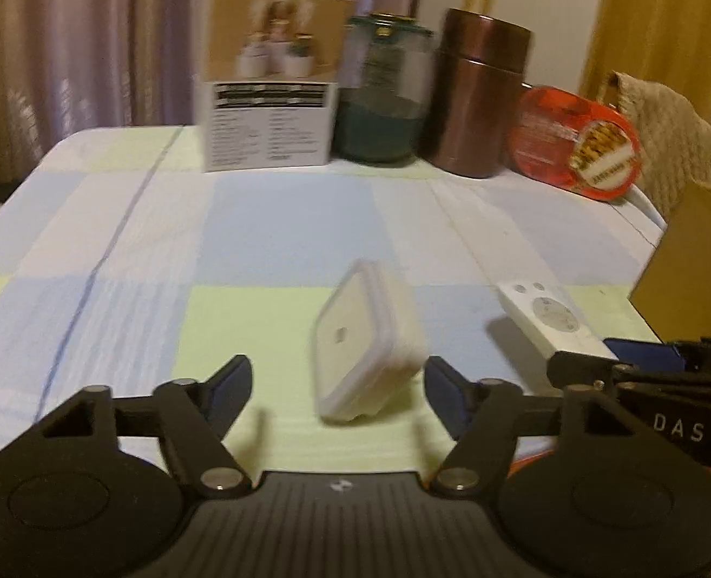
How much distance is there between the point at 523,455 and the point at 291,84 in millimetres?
352

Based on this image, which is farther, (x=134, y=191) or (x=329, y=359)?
(x=134, y=191)

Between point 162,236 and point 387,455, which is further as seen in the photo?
point 162,236

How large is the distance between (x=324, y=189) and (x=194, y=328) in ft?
0.670

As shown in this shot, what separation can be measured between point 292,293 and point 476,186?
0.933 ft

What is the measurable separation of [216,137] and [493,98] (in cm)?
30.7

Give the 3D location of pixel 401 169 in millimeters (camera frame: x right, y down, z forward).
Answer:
(52, -133, 440)

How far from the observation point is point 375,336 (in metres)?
0.171

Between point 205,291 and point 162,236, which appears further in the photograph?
point 162,236

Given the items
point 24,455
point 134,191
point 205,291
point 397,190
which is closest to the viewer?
point 24,455

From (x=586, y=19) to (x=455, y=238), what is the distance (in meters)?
0.514

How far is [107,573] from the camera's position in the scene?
36 mm

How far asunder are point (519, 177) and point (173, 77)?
107.5 cm

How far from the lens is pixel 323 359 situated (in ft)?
0.667

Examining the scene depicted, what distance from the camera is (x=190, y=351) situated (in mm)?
211

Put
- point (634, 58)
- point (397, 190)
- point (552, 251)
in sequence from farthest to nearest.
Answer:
point (634, 58) → point (397, 190) → point (552, 251)

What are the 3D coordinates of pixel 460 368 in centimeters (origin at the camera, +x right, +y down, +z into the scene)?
(6.3, 4.8, 23.4)

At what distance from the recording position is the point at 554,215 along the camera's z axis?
425 millimetres

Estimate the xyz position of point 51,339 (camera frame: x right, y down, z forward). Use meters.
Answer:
(-0.181, 0.033, 0.191)

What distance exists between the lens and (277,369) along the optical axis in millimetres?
214

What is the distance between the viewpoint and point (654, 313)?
285mm

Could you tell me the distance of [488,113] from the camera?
16.55 inches

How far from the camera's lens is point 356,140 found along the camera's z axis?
0.415 meters
